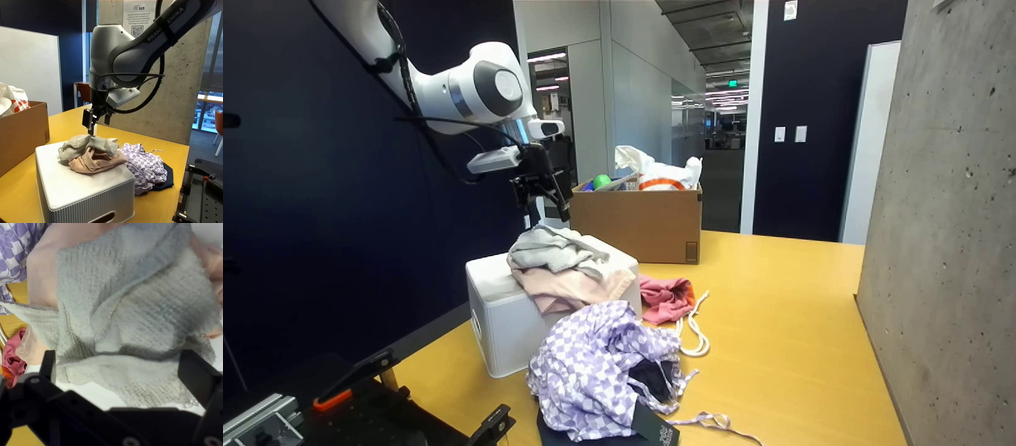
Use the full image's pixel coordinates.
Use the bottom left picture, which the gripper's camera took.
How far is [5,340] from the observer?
47.4 centimetres

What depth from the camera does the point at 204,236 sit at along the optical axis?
236 mm

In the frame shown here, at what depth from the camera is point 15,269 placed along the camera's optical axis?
0.285 m

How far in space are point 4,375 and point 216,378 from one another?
47.6 cm

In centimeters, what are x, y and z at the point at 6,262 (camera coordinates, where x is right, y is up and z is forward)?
(-13.3, 9.2, 27.3)

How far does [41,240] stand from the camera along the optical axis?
232 millimetres

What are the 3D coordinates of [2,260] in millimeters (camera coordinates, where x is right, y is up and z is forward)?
(-137, 94, 271)

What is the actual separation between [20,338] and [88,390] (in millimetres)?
205

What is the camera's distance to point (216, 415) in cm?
8.7

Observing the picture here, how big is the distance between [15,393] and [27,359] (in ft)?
0.741

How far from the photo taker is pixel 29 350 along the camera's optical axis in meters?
0.310

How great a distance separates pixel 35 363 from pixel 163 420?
0.256 meters

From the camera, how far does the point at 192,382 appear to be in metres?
0.137

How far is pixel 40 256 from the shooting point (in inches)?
9.25

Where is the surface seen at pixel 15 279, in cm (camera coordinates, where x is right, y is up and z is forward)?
(-14.3, 8.2, 32.3)

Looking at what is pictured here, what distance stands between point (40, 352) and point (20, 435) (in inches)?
18.83

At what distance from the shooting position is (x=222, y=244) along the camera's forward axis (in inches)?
9.38
